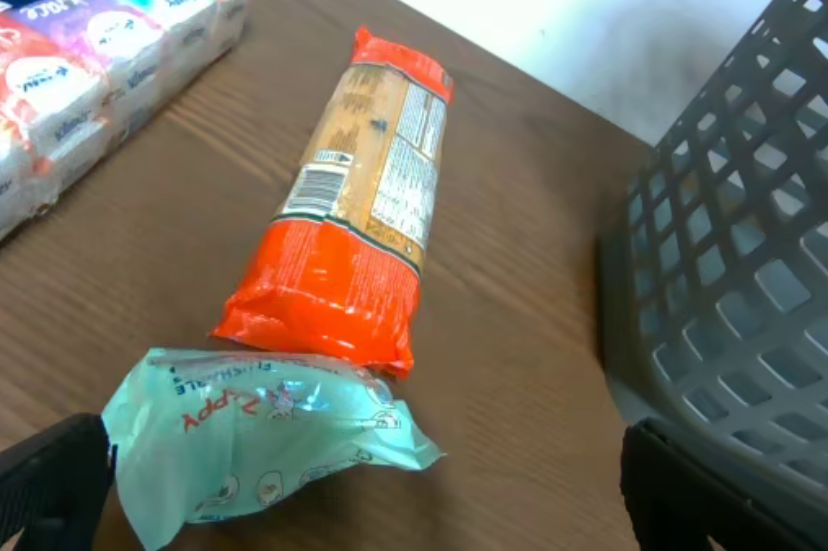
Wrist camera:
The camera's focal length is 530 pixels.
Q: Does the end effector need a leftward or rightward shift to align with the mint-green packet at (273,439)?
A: left
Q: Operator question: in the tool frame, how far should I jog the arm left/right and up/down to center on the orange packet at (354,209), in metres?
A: left 0.006, down 0.028
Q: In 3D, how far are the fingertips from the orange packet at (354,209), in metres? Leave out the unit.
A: 0.195
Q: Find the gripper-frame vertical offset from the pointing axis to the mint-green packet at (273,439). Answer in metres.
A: down 0.063
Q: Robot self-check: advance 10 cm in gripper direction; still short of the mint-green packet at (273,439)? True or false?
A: False
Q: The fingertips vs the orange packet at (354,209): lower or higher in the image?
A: Lower
